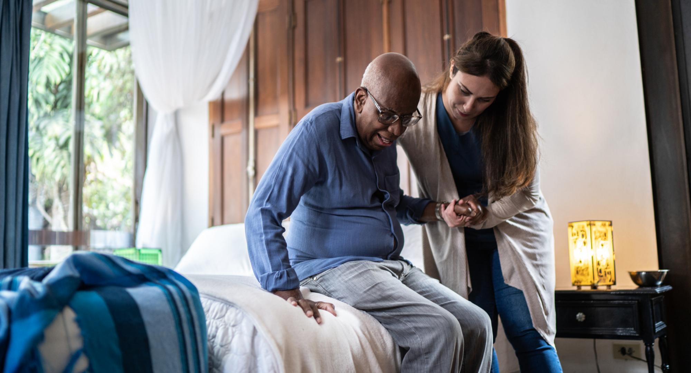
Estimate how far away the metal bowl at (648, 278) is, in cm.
230.9
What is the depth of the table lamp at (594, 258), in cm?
239.3
